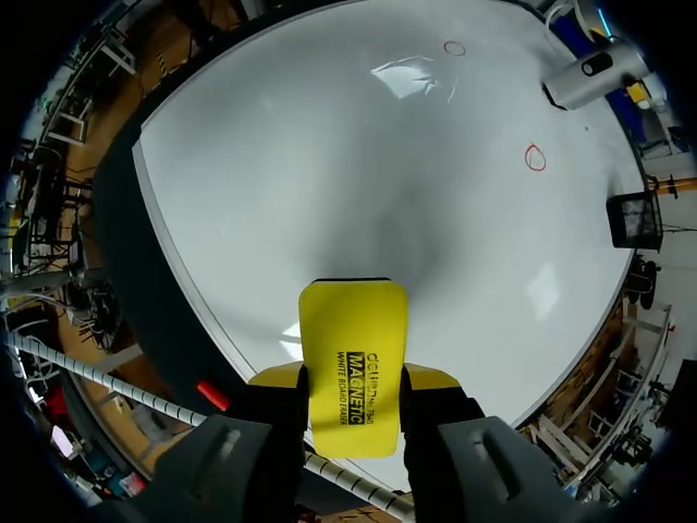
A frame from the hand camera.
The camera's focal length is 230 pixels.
The spot at (398, 363) lies at roughly 3.6 inches from the camera.
The spot at (228, 196) lies at roughly 6.4 inches from the camera.
The spot at (290, 78) lies at roughly 6.1 inches from the camera.
The spot at (304, 406) lies at roughly 3.1 inches from the camera.
